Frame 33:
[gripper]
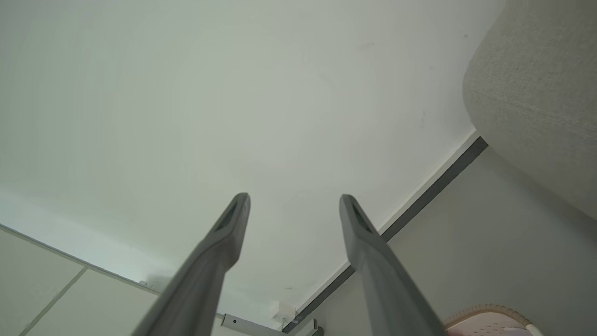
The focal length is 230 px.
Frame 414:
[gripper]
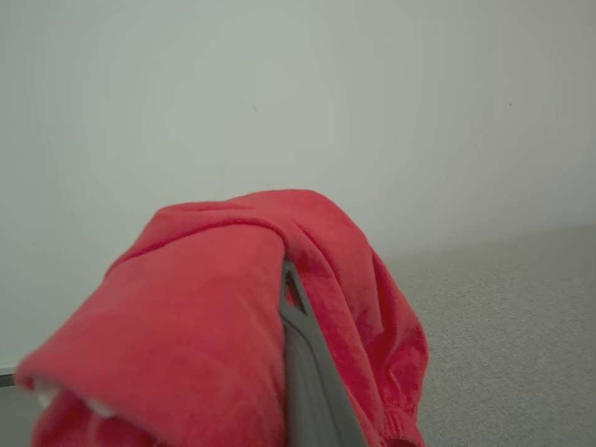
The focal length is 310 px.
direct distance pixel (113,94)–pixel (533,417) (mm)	725
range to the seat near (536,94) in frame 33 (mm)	214
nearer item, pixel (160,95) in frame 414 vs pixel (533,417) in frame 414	pixel (533,417) in frame 414
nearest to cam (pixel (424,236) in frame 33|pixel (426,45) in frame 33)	pixel (426,45) in frame 33
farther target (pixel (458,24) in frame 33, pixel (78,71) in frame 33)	pixel (78,71) in frame 33
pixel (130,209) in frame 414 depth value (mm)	618
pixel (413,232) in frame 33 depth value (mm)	725
